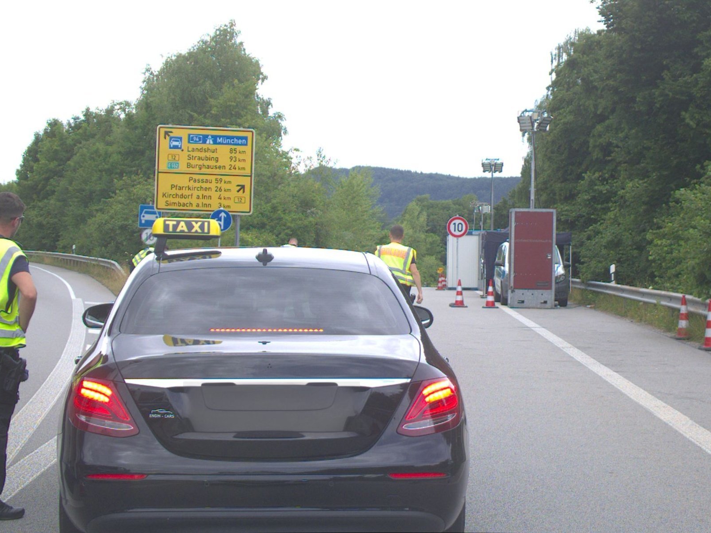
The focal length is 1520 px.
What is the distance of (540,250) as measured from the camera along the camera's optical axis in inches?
1627

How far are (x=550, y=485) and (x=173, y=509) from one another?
4.18m

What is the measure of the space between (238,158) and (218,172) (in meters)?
0.84

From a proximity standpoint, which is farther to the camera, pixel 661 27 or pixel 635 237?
pixel 635 237

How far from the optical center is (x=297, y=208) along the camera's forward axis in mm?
61004

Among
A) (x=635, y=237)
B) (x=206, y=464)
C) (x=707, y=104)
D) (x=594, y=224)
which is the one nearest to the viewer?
(x=206, y=464)

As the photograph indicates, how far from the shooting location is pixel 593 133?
59.9 metres

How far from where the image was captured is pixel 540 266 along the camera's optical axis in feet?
135

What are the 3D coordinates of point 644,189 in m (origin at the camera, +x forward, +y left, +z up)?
(52.60, -9.99, 2.64)

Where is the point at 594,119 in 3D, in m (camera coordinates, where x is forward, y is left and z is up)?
(59.66, -9.39, 5.75)

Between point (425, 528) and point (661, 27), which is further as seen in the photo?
point (661, 27)

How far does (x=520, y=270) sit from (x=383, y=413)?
38.0m

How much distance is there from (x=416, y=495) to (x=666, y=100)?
37064 mm

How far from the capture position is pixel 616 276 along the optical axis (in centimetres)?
4570

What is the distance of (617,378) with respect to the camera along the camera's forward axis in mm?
17773

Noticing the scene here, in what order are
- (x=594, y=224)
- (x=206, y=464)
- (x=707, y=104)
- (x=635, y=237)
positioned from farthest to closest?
(x=594, y=224) → (x=635, y=237) → (x=707, y=104) → (x=206, y=464)

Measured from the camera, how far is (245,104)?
79.9 metres

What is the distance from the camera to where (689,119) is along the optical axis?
41.5m

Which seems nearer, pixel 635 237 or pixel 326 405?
pixel 326 405

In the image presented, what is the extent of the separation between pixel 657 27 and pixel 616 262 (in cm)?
868

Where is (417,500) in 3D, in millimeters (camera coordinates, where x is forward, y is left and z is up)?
(6055, -247, -925)

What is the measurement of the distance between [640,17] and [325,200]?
22.6m

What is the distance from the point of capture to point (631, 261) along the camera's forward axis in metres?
45.5
